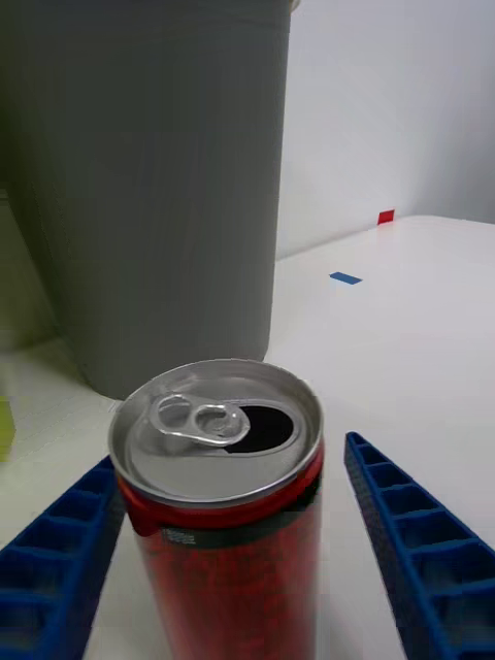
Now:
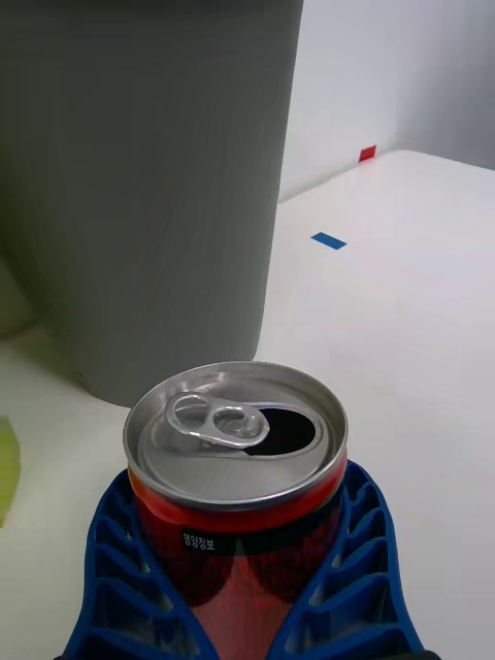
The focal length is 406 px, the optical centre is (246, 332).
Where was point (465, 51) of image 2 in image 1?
[474, 132]
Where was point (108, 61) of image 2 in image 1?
[115, 21]
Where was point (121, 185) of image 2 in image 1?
[124, 139]
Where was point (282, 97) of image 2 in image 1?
[273, 87]
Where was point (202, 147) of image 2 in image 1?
[197, 111]
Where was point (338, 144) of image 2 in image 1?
[356, 204]
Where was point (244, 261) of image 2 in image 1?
[243, 241]
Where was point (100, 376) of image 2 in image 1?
[102, 361]
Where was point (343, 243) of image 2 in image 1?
[359, 280]
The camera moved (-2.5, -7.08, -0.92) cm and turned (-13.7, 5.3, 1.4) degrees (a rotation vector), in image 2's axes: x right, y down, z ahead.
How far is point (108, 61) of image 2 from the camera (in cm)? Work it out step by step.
In image 1: (115, 21)
Lens distortion: small
With the camera's turn undone = (115, 21) rotated by (13.7, -5.3, -1.4) degrees = (18, -187)
Parallax in y = -187 - 61 = -248 px
Pixels from centre = -187 - 332 = -519 px
Depth = (focal length · move down - pixels from centre · move ahead) / parallax = (406 · (-7.08) - (-519) · (-0.92)) / (-248) = (-2874.48 - 477.48) / (-248) = -3351.96 / (-248) = 13.5 cm
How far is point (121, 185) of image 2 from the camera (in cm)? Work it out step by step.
In image 1: (124, 139)
Lens distortion: small
With the camera's turn undone = (124, 139) rotated by (13.7, -5.3, -1.4) degrees = (50, -5)
Parallax in y = -5 - 185 = -190 px
Pixels from centre = -5 - 332 = -337 px
Depth = (focal length · move down - pixels from centre · move ahead) / parallax = (406 · (-7.08) - (-337) · (-0.92)) / (-190) = (-2874.48 - 310.04) / (-190) = -3184.52 / (-190) = 16.8 cm
